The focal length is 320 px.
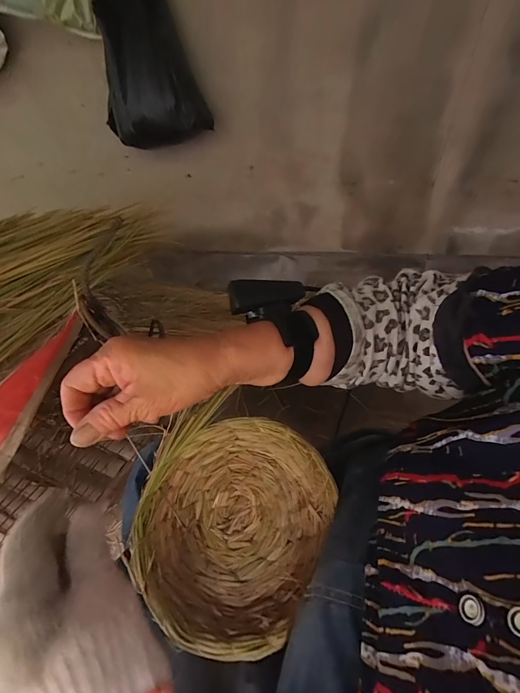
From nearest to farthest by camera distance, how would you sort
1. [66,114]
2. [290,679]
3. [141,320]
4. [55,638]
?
[55,638] → [290,679] → [66,114] → [141,320]

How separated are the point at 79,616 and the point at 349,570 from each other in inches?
7.08

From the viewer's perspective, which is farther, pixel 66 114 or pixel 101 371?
pixel 66 114

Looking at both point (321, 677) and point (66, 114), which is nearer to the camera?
point (321, 677)

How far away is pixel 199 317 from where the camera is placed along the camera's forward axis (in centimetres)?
119.2

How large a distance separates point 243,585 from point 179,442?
0.465 feet

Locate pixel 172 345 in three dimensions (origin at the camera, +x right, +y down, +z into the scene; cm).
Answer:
(-6.5, -0.1, 23.9)

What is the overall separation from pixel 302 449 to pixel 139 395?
6.79 inches

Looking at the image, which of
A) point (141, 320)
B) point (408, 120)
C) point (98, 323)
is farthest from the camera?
point (141, 320)

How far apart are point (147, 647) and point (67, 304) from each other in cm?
53.9

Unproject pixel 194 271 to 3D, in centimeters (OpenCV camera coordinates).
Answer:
(-24.5, -28.2, 122.3)

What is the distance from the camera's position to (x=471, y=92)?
2.224 ft

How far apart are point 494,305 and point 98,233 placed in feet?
2.13

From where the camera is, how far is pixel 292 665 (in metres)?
0.23

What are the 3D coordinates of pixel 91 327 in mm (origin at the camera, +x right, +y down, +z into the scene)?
(-269, -30, 518)

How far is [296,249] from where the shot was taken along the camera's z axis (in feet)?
3.55

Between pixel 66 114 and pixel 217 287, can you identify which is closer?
pixel 66 114

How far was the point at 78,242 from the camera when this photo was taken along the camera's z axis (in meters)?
0.61

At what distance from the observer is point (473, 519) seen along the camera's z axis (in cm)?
19.2

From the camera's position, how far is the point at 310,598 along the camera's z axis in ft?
0.80

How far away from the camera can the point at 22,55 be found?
0.81 m

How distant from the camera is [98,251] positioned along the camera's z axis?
0.63 metres

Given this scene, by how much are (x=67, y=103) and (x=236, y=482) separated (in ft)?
3.60
